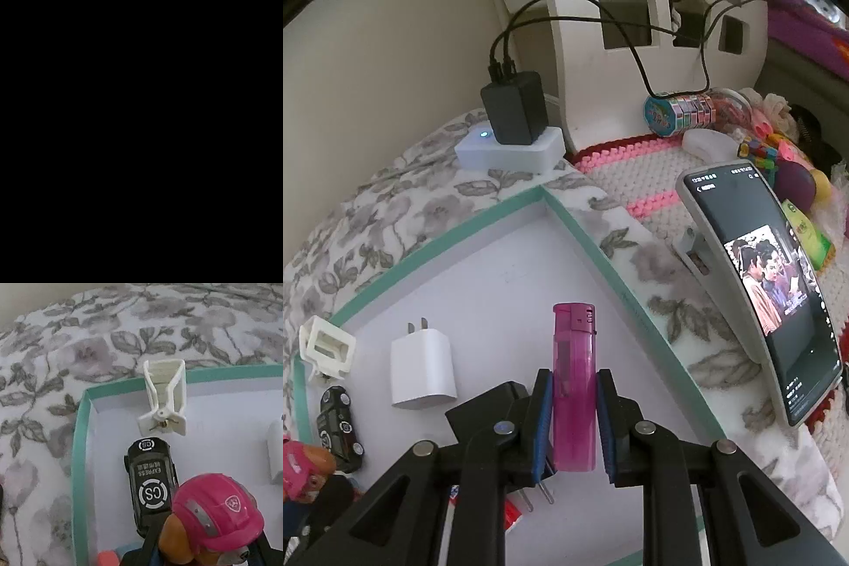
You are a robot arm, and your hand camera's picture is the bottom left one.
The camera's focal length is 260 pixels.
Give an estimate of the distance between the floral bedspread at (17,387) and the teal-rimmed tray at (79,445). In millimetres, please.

Estimated: 159 mm.

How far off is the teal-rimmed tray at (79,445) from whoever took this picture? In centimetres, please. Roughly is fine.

It's roughly 19 cm from the lens.

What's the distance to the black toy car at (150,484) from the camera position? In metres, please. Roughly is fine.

Around 0.16 m.

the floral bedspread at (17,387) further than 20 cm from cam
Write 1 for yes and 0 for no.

1

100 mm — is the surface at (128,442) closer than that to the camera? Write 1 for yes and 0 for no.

0

